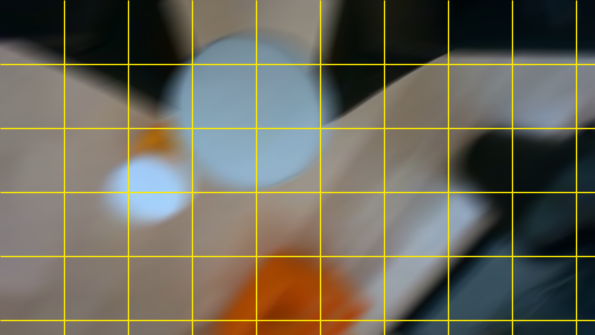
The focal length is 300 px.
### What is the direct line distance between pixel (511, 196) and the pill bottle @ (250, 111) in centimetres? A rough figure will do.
25

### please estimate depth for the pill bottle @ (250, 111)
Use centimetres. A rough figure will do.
9

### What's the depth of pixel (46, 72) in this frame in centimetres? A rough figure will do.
20

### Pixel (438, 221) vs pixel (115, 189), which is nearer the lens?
pixel (115, 189)

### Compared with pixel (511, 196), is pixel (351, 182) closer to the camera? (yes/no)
No.

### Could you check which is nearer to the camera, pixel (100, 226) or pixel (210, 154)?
pixel (210, 154)

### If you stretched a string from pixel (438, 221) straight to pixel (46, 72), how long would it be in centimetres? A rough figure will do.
40

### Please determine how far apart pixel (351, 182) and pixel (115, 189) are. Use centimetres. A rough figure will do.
21

